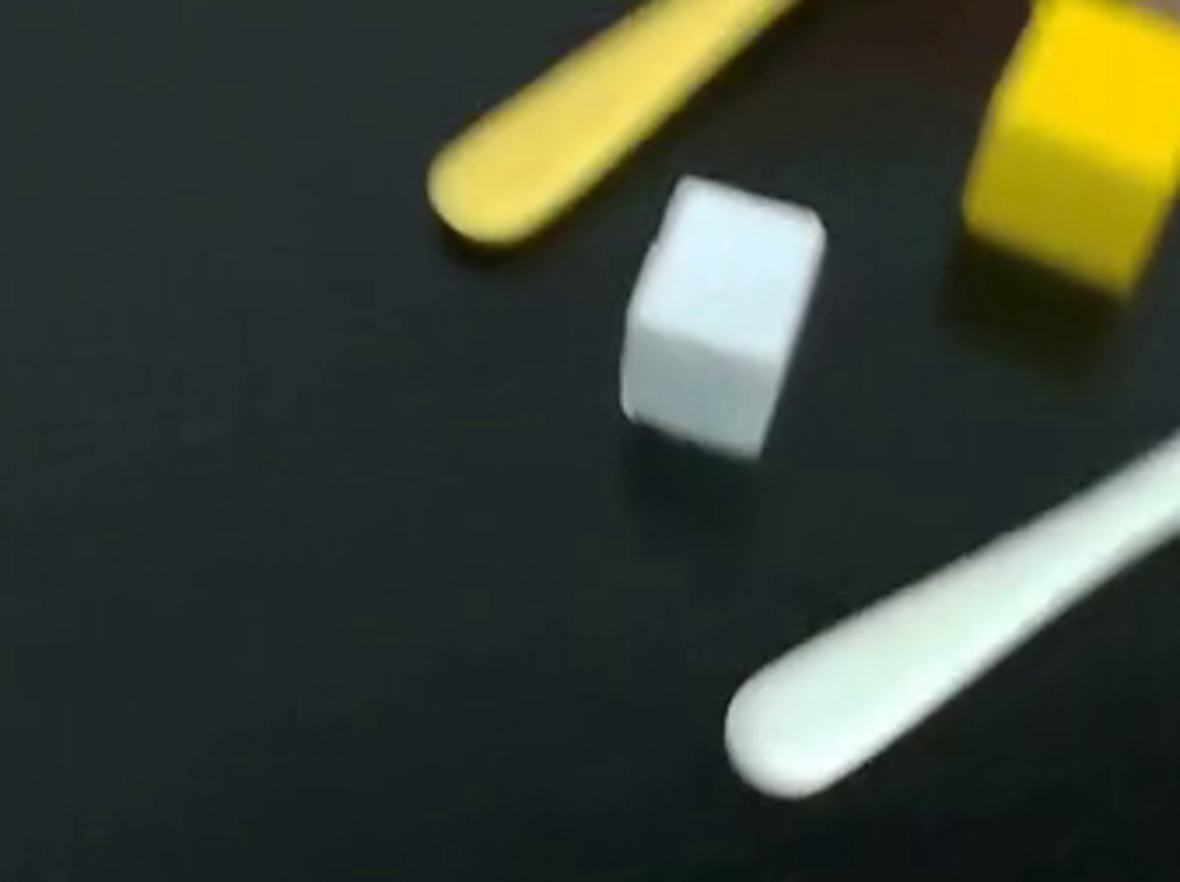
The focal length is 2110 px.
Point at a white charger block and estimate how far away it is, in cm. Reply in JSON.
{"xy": [716, 320], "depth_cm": 36.0}
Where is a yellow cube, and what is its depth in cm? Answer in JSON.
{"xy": [1104, 103], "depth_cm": 38.5}
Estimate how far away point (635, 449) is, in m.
0.384
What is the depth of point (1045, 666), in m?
0.369
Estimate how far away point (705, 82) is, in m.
0.418
